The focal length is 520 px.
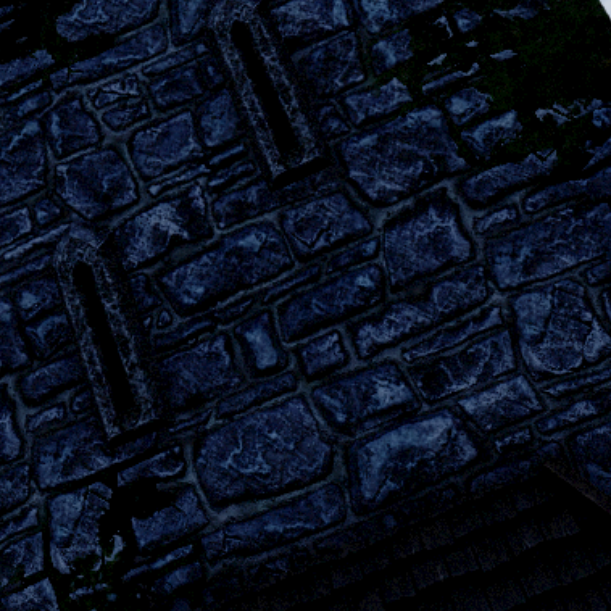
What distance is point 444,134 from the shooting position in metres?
4.68

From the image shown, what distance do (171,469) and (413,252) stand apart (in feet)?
9.87

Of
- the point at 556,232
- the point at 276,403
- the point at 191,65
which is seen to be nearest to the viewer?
the point at 556,232

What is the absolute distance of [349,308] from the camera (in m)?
4.82

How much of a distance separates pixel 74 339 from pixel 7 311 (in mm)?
833

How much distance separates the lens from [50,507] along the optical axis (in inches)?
213

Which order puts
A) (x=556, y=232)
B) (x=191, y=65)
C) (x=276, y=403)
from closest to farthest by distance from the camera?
(x=556, y=232) < (x=276, y=403) < (x=191, y=65)

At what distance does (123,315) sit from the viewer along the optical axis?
206 inches

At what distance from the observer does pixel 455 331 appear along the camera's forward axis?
15.0ft

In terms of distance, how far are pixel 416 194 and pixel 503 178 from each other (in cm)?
83

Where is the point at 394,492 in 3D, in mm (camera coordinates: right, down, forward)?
(808, 1623, 4655)

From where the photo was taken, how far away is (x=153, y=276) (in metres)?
5.29

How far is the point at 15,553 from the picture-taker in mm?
5455

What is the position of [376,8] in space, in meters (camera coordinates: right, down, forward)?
(0.72, -3.00, 4.89)

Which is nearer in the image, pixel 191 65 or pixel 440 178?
pixel 440 178

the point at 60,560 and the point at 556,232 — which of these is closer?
the point at 556,232

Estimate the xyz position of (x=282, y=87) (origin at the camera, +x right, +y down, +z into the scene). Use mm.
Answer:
(-207, -2154, 4963)

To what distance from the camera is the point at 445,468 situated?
179 inches

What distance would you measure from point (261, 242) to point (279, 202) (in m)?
0.43

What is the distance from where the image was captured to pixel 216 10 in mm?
5187

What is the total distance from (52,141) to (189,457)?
11.6 ft

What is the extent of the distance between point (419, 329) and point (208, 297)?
204cm

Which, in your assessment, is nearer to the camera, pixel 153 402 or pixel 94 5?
pixel 153 402
